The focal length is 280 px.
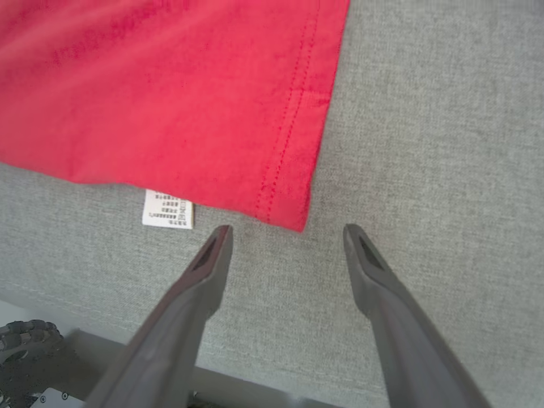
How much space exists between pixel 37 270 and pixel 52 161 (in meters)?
0.057

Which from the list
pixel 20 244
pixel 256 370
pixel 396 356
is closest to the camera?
pixel 396 356

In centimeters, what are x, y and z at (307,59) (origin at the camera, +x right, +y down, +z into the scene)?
(1.5, -6.1, 11.4)

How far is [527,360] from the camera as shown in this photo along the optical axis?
0.094m

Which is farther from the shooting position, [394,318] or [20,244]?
[20,244]

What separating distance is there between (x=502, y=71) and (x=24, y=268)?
242mm

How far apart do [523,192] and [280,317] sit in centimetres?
10.7

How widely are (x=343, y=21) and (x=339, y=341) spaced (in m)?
0.132

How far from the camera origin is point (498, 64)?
0.326 feet

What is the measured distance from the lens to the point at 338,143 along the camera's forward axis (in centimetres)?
10.9

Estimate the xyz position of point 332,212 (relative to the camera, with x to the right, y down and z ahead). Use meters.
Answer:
(0.024, 0.003, 0.108)

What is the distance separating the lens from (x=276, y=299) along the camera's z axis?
4.56 inches

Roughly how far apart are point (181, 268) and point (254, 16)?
0.117 metres

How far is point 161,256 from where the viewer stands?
0.130m

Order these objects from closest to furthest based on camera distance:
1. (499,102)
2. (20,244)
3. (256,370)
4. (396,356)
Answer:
1. (396,356)
2. (499,102)
3. (256,370)
4. (20,244)

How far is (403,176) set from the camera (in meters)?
0.103

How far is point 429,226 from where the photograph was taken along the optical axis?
0.100 metres

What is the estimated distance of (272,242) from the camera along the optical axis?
4.52 inches

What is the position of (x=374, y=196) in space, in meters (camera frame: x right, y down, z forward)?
(0.040, -0.003, 0.105)

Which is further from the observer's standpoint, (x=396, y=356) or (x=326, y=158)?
(x=326, y=158)

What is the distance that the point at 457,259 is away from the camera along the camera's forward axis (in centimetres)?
9.9

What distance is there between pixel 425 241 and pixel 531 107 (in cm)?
6.6
